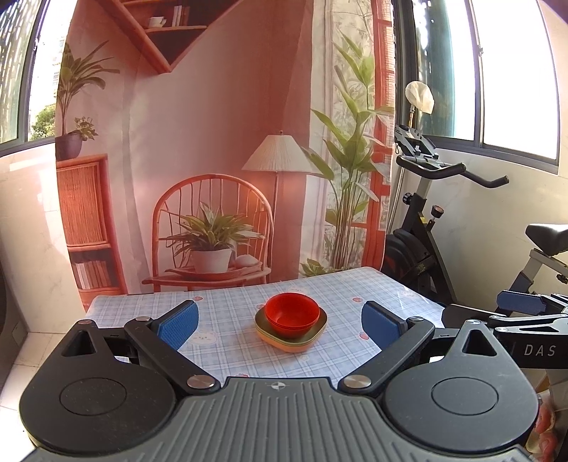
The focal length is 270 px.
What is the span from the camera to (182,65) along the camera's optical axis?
0.59 meters

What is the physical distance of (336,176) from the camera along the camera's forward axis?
87.8 cm

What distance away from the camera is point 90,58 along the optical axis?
1.538 ft

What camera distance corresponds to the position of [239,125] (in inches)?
27.89

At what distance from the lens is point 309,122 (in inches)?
30.59

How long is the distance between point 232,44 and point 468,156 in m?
1.09

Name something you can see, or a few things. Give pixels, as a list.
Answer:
- windows [510,71]

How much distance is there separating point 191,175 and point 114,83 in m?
0.37

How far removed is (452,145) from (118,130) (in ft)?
4.79

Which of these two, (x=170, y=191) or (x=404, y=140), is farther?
(x=404, y=140)

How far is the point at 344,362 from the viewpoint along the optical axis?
18.41 inches

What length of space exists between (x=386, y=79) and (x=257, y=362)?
994mm

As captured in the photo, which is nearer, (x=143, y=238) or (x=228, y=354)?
(x=228, y=354)

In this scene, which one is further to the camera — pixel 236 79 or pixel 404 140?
pixel 404 140

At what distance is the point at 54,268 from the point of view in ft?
3.04

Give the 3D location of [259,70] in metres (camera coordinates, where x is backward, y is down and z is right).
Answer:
(-0.663, -0.488, -0.056)

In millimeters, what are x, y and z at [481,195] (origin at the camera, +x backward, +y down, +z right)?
(-895, -184, 873)

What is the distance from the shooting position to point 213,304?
644mm
